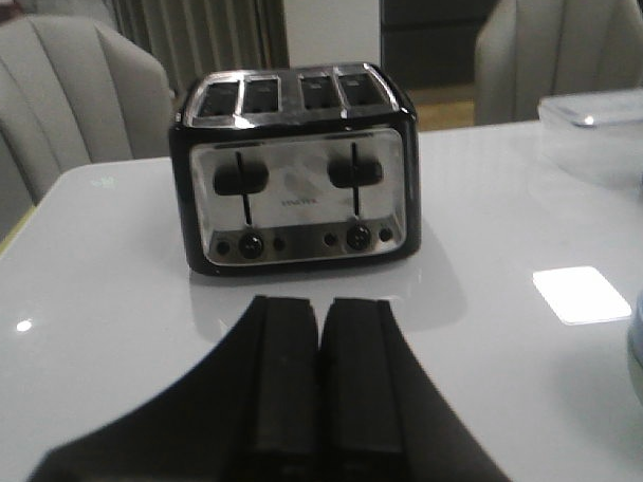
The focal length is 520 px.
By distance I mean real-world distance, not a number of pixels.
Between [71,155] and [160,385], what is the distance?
1.196m

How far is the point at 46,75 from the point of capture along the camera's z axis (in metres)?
1.383

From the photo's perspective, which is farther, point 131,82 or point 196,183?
point 131,82

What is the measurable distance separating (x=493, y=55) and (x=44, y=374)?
1.506 m

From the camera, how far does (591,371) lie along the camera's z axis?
43.9 cm

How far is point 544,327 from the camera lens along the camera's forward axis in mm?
489

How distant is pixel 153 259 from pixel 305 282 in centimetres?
19.5

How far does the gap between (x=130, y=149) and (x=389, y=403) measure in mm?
1644

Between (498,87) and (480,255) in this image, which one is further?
(498,87)

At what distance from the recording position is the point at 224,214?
53.6 cm

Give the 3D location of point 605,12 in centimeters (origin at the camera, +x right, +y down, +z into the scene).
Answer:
(81.9, -66.1, 147.9)

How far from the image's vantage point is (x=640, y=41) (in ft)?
4.611

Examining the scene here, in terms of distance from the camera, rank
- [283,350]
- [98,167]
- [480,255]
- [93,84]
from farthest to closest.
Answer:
[93,84]
[98,167]
[480,255]
[283,350]

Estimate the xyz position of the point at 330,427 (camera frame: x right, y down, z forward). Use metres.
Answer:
(0.001, 0.027, 0.078)

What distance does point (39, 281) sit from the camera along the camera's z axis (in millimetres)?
601

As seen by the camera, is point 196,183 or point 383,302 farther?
point 196,183

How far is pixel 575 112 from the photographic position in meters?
0.750

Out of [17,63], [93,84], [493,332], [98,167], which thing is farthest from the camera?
[93,84]

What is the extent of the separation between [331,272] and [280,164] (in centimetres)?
14.2

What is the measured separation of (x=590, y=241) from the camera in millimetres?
607

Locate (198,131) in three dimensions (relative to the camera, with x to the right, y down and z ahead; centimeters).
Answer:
(-11.9, -10.6, 50.0)

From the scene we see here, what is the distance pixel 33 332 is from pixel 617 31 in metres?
1.617

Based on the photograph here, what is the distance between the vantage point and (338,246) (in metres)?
0.554
